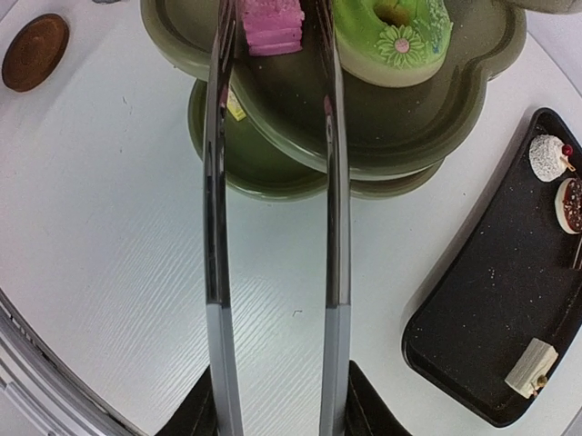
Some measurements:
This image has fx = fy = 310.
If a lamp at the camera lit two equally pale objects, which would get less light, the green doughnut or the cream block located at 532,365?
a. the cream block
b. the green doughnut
a

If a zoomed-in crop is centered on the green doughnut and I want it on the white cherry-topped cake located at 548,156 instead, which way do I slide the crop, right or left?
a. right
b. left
a

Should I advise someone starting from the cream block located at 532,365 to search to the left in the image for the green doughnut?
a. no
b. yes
b

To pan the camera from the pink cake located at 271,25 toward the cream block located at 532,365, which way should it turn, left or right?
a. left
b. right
b

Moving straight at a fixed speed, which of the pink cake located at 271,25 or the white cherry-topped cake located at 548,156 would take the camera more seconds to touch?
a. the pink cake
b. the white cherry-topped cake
b

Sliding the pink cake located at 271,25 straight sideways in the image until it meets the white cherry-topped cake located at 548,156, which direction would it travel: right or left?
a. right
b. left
a

